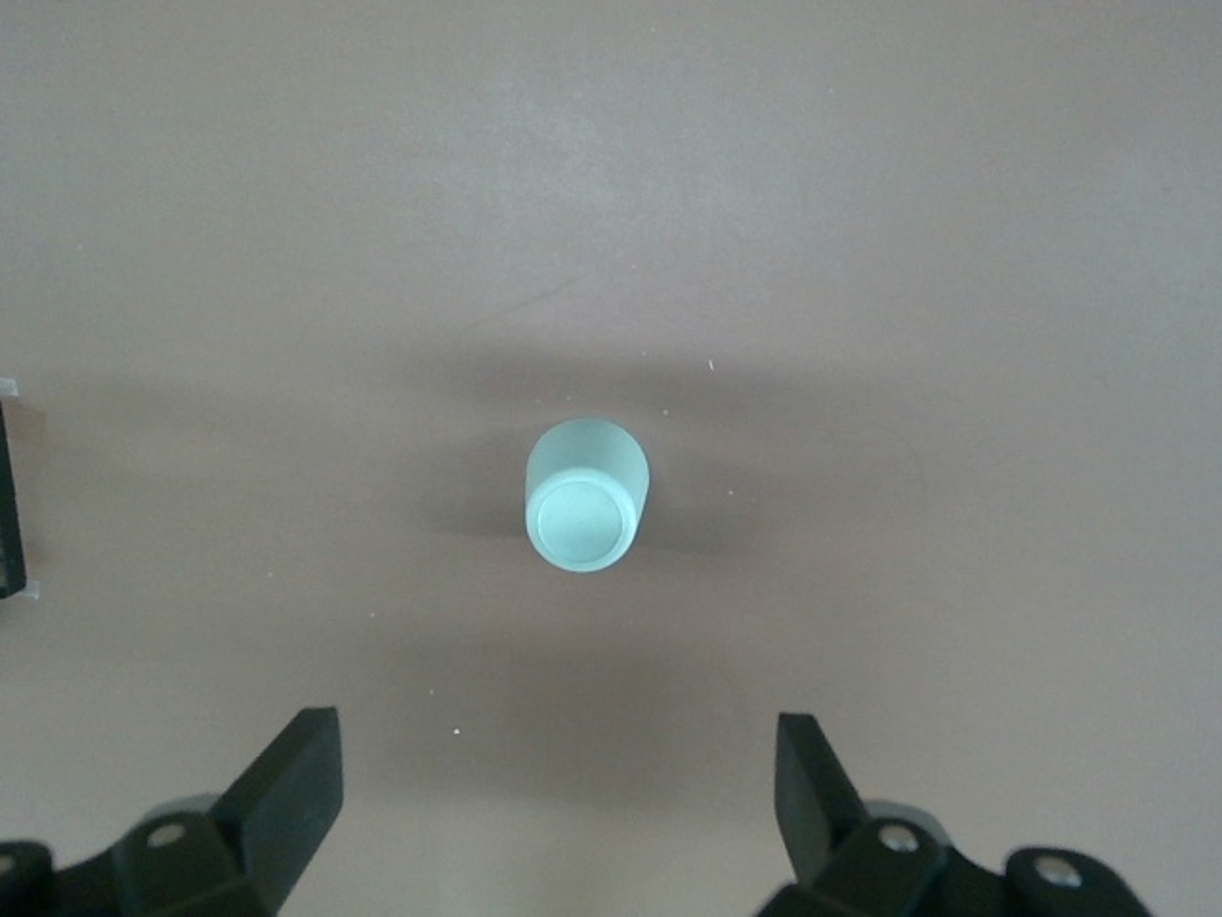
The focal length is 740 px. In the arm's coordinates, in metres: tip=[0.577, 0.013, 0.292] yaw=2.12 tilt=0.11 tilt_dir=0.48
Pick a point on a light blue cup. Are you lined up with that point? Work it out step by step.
Light blue cup: at (587, 469)
Going straight down, the gripper lands at: (593, 485)
Error right in the image ~ -0.004 m
Error up in the image ~ 0.007 m
Image right, in the arm's axes = (cos(yaw), sin(yaw)) = (cos(2.12), sin(2.12)) = (-0.522, 0.853)
Image up, in the arm's axes = (-sin(yaw), cos(yaw)) = (-0.853, -0.522)
Move = error right * image right + error up * image up = -0.004 * (-0.522, 0.853) + 0.007 * (-0.853, -0.522) = (-0.004, -0.007) m
New position = tip + move = (0.577, 0.013) + (-0.004, -0.007) = (0.573, 0.006) m
Distance to move = sqrt((-0.004)**2 + (-0.007)**2) = 0.008 m
Lined up (within 0.02 m)? 0.008 < 0.02, so yes
